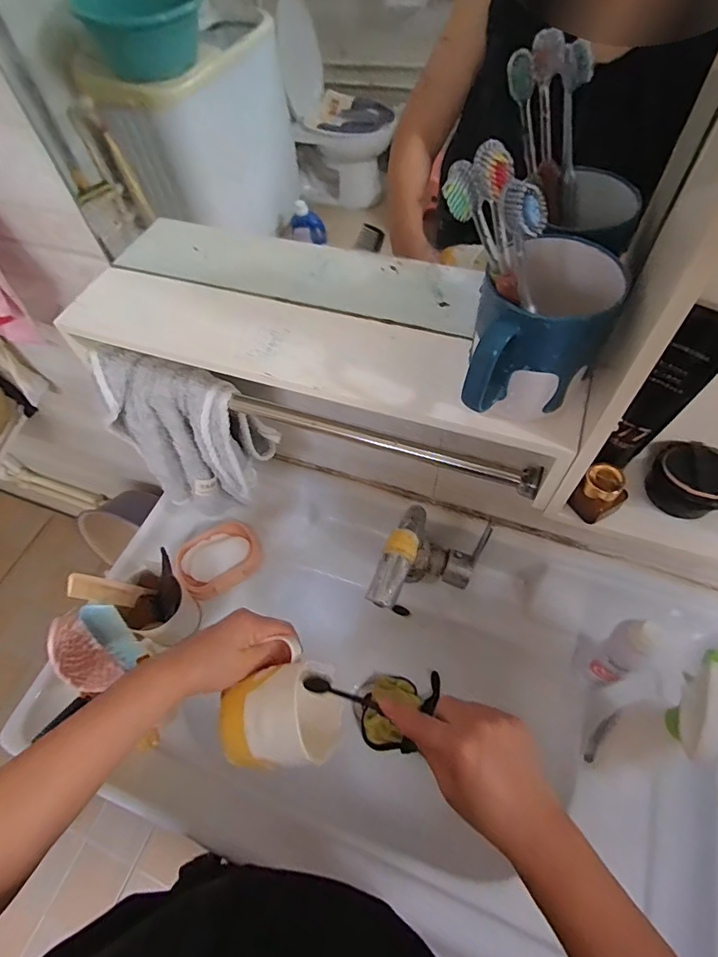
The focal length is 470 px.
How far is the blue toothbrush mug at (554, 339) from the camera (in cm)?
32.1
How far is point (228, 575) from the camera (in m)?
0.706
